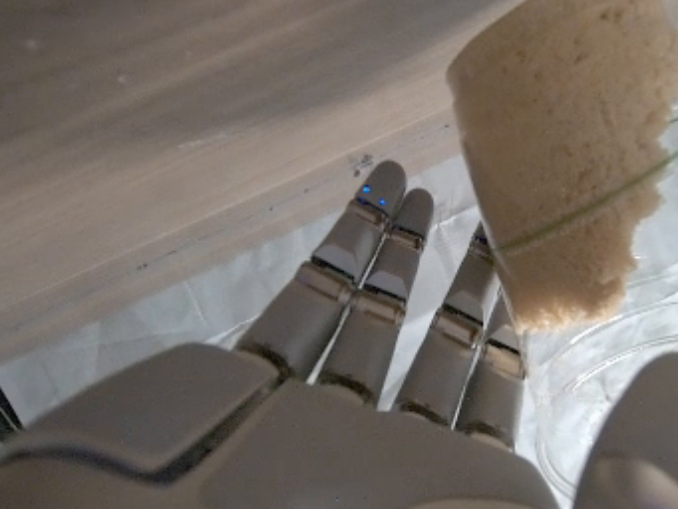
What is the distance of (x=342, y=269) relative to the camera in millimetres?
124

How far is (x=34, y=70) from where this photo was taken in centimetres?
10.6

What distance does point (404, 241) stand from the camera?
0.137m

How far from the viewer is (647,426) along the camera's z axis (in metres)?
0.044

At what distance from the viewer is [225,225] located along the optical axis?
0.374m

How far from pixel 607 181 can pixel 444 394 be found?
6.3 cm

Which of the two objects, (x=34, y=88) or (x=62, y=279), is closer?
(x=34, y=88)

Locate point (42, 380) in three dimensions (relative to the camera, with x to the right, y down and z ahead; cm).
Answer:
(-38.6, 16.4, 69.4)

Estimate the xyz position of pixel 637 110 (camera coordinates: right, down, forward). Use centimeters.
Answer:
(6.8, -3.1, 9.2)

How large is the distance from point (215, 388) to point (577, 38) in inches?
3.97

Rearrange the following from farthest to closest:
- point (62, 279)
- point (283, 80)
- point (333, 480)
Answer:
point (62, 279), point (283, 80), point (333, 480)

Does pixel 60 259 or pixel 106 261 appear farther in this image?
pixel 106 261

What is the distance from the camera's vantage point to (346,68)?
16.5 cm

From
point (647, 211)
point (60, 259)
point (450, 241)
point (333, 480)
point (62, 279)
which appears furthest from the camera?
point (450, 241)

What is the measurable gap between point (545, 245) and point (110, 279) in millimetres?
361

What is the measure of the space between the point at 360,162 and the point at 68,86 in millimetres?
252

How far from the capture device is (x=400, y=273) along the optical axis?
0.129 m

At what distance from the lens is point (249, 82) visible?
0.148 meters

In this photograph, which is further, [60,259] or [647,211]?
[60,259]

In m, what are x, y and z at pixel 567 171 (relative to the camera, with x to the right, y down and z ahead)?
(0.054, -0.018, 0.098)

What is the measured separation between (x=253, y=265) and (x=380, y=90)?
1.586 ft

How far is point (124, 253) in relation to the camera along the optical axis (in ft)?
1.038

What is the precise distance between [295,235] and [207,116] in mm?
496
